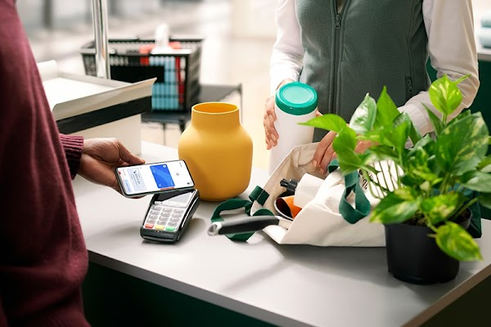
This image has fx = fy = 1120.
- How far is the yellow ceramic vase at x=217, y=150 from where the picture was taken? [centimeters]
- approximately 223 centimeters
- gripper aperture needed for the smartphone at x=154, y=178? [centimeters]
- approximately 6 centimeters
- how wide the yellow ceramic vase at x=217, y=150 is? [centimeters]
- approximately 15 centimeters
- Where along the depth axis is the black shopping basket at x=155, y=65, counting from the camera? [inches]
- approximately 138 inches
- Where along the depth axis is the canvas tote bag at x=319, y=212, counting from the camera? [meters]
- approximately 2.00 meters
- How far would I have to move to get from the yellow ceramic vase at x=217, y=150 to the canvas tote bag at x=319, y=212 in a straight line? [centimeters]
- approximately 31 centimeters
